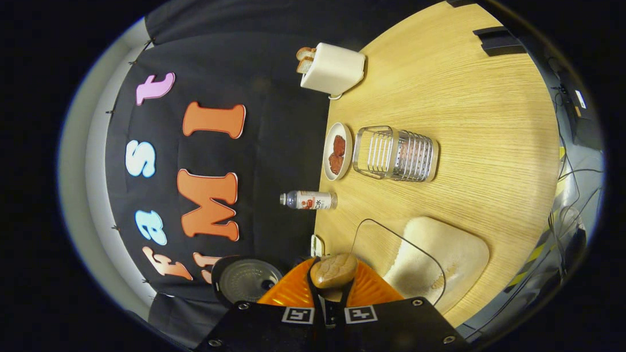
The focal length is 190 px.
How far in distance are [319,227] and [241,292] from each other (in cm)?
52.2

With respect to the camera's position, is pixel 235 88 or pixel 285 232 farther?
pixel 285 232

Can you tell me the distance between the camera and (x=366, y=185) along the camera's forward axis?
45.6cm

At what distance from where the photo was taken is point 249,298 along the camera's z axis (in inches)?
15.15

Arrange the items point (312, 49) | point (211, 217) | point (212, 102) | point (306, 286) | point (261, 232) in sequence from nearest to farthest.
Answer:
point (306, 286) → point (312, 49) → point (212, 102) → point (211, 217) → point (261, 232)

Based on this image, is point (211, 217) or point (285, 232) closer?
point (211, 217)

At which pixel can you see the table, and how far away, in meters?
(474, 114), 0.157 meters

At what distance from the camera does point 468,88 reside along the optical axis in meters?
0.155

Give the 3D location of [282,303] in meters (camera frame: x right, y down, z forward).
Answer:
(-0.019, 0.079, 0.077)

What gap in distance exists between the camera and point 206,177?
0.727 metres

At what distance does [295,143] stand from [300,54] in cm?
45.0

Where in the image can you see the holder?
[397,153]

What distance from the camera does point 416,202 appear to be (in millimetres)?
275

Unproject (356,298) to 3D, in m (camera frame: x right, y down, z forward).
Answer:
(0.023, 0.080, 0.081)

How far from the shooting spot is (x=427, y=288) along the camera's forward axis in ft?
0.650

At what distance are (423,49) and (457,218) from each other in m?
0.344

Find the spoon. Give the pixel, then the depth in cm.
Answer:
(334,270), 10.4 cm

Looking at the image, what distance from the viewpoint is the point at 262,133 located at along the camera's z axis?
76.0 cm

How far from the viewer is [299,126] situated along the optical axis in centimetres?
79.3

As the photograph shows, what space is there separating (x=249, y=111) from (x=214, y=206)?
1.656ft
